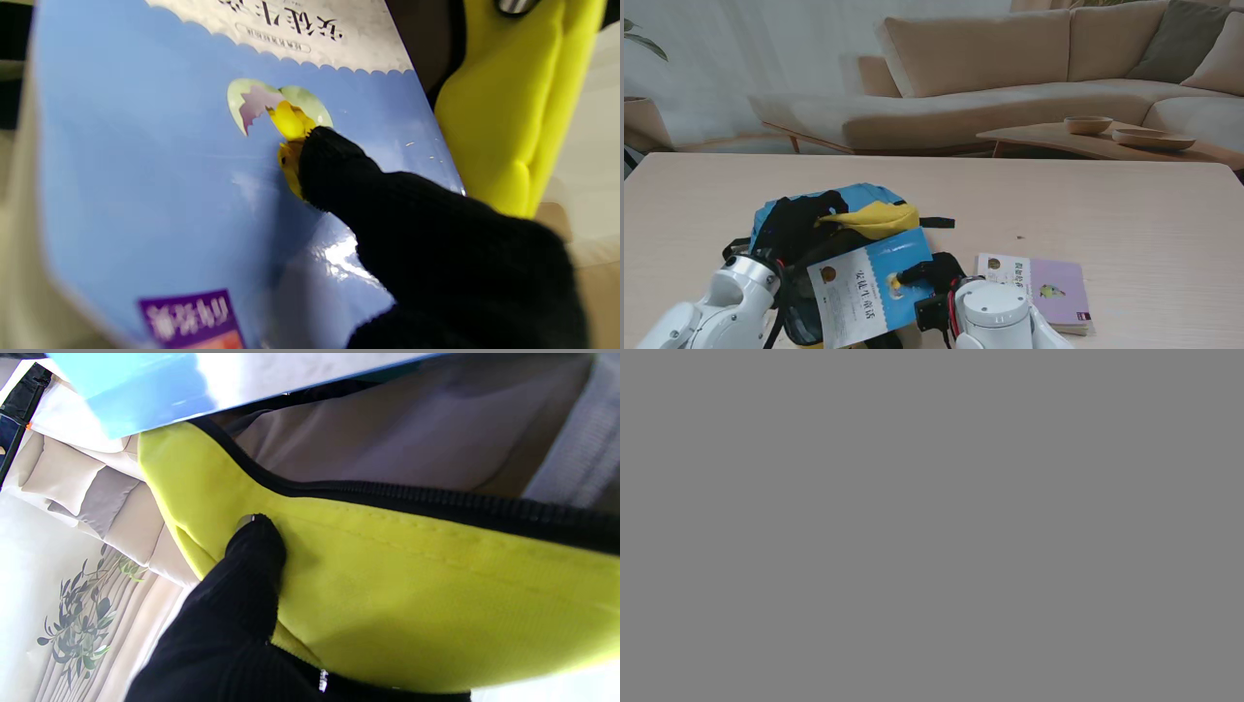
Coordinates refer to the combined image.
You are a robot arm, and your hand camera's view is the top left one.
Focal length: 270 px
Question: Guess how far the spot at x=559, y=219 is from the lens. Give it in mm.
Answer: Approximately 399 millimeters.

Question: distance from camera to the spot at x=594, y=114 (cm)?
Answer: Approximately 42.3 centimeters.

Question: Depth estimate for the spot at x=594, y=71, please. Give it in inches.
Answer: Approximately 17.7 inches.

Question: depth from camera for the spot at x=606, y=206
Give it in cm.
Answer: Approximately 37.3 centimeters.

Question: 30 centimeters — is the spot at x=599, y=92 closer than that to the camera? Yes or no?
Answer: No.

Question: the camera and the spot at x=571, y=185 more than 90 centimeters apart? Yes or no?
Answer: No.

